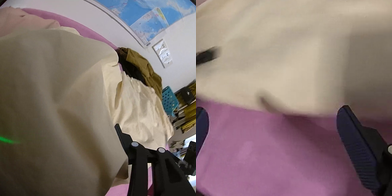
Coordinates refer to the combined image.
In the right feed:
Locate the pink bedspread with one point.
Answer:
[303, 168]

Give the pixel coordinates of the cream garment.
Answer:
[336,28]

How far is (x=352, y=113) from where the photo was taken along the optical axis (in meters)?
0.102

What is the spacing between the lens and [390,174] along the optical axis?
0.222 ft

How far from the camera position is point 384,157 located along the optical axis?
0.075 meters

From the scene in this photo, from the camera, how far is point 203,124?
10.0 cm

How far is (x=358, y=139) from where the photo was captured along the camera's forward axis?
88mm

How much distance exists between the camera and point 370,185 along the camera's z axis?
73 mm

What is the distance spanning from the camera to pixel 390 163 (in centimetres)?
7.3

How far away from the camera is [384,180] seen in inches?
2.63
